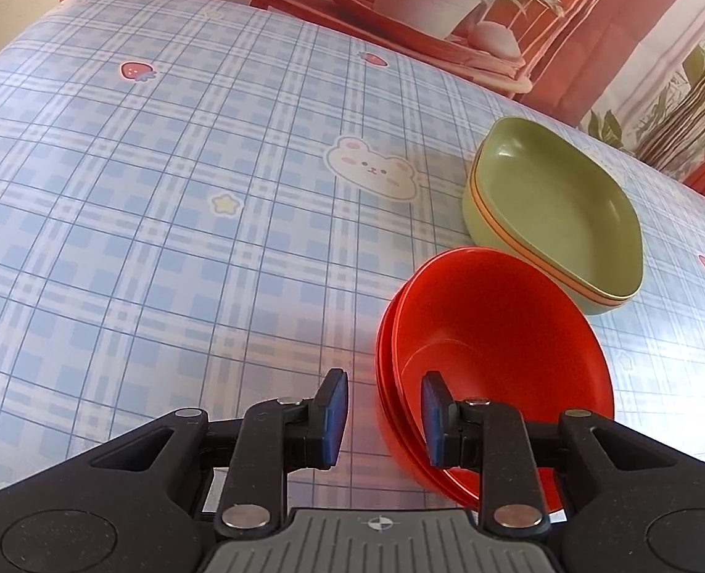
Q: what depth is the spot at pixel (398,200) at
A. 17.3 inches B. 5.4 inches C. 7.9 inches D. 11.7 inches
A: D.
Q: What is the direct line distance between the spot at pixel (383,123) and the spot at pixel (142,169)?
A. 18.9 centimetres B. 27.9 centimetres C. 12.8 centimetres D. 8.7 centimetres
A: A.
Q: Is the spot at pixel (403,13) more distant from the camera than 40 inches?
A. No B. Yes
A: A.
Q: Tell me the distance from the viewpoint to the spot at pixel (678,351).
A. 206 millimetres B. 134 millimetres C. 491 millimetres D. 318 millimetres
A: D.
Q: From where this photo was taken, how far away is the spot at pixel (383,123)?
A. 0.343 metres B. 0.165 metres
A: A.
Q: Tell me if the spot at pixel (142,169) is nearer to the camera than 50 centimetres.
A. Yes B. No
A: A.
